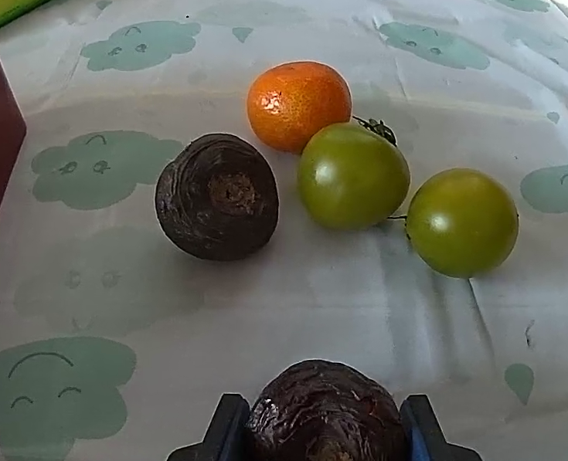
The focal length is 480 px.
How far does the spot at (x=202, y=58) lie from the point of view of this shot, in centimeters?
About 23.3 centimeters
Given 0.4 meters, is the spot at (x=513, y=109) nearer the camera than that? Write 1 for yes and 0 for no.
1
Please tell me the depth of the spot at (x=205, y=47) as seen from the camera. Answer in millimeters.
About 240 millimeters
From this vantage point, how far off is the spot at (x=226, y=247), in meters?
About 0.148 meters
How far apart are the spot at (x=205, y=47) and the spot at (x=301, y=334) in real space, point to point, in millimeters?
About 169 millimeters
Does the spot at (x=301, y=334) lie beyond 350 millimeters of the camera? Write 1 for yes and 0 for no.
0
